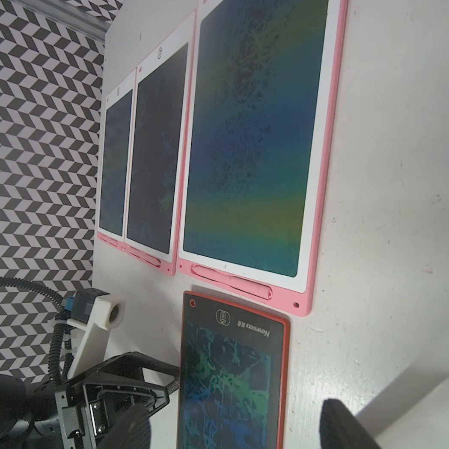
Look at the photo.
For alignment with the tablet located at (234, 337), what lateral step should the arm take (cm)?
2.4 cm to the right.
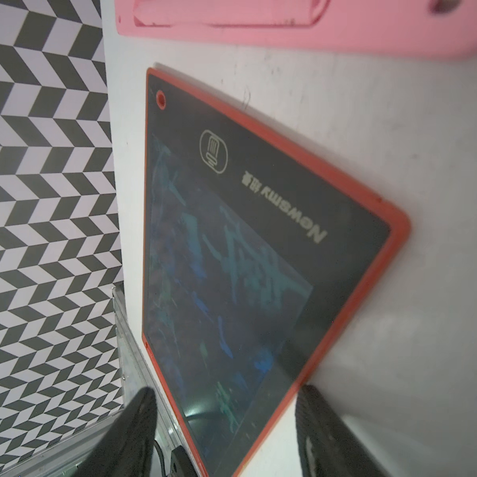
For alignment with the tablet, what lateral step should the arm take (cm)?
2.2 cm to the right.
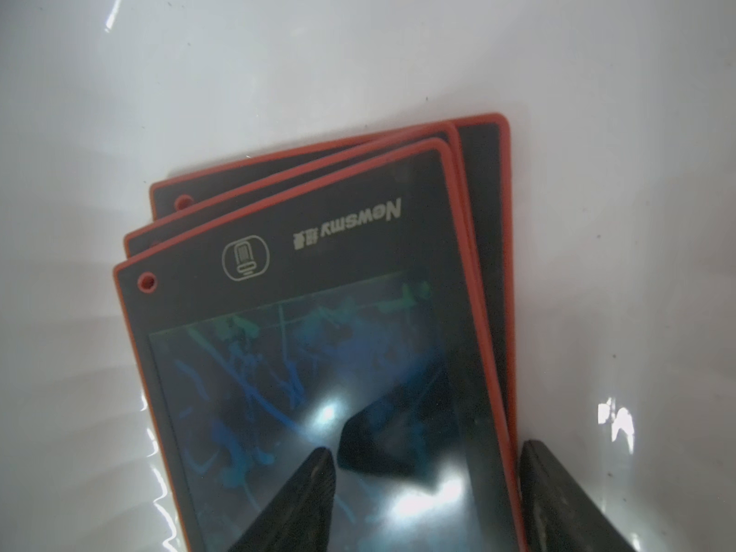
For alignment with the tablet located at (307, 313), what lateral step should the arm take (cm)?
2.7 cm to the left.
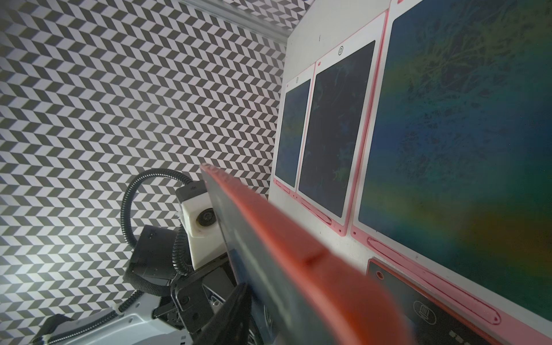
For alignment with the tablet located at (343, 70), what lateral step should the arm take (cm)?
9.5 cm to the right.
